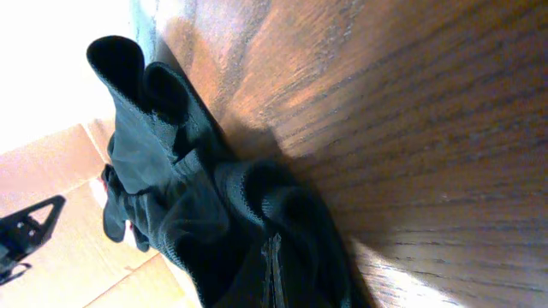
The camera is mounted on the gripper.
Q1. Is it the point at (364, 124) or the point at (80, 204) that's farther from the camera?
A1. point at (80, 204)

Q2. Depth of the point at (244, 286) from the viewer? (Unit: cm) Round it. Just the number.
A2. 6

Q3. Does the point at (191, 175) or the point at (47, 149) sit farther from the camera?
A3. point at (47, 149)

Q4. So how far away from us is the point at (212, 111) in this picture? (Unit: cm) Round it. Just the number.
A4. 11

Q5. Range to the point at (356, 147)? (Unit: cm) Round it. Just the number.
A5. 7

